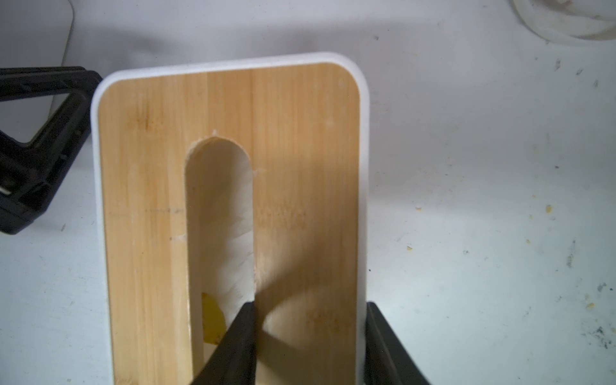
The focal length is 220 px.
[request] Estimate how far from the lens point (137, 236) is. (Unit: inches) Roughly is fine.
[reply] 4
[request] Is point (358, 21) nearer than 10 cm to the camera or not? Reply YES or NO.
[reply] NO
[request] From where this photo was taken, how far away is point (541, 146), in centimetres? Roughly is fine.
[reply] 18
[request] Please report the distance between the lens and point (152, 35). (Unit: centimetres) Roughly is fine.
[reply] 20
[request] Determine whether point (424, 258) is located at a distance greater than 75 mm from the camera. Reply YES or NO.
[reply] YES
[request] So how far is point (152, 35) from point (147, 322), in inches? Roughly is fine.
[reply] 9
